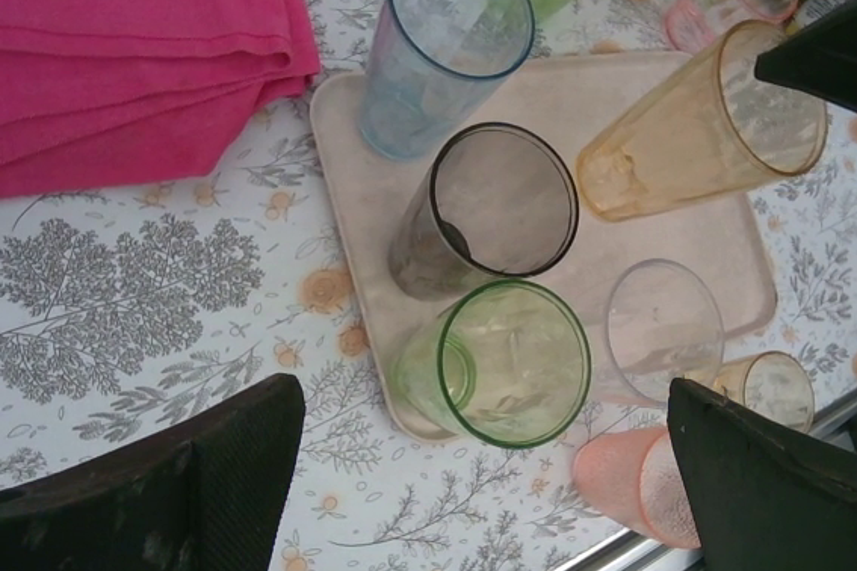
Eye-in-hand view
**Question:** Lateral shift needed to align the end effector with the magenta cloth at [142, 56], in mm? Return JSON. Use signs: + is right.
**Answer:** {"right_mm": -203}

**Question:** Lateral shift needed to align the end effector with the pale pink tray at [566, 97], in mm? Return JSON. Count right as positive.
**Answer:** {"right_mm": 68}

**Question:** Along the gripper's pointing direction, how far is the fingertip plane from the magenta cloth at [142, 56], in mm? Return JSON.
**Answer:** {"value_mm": 256}

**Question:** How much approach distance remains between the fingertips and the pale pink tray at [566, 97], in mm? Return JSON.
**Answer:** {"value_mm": 382}

